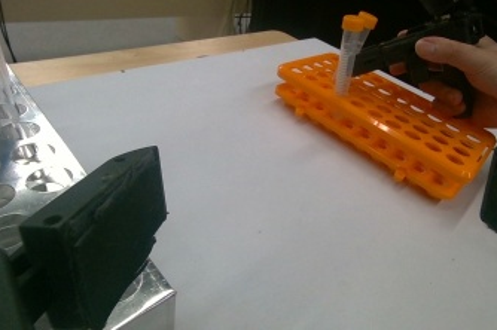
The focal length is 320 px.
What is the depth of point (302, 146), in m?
0.355
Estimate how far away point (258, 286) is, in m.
0.216
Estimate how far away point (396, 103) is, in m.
0.379
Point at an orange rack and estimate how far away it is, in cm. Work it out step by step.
Pixel: (432, 147)
Opposite edges: (279, 70), (475, 173)
Apparent size = sqrt((475 - 279)^2 + (173 - 70)^2) = 221 px
Actual size ≈ 23.7 cm
Distance from the camera = focal length * actual size / apparent size = 320 * 23.7 / 221 = 34.3 cm
